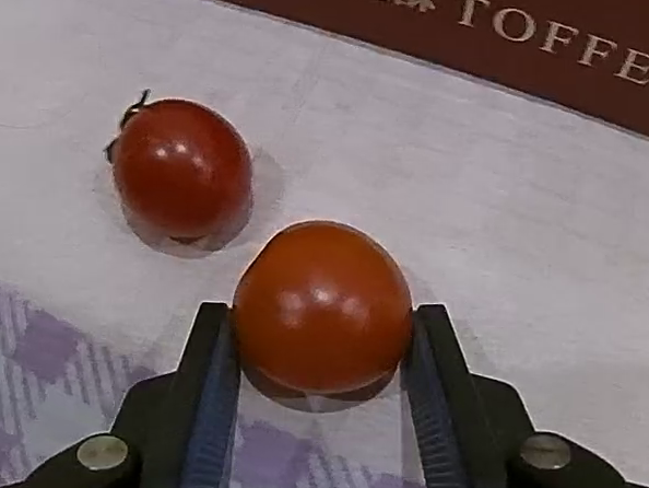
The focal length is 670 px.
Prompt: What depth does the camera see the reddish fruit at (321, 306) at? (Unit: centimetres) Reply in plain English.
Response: Its depth is about 10.5 centimetres.

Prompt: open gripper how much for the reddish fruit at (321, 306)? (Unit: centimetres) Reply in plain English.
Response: Probably around 3.0 centimetres.

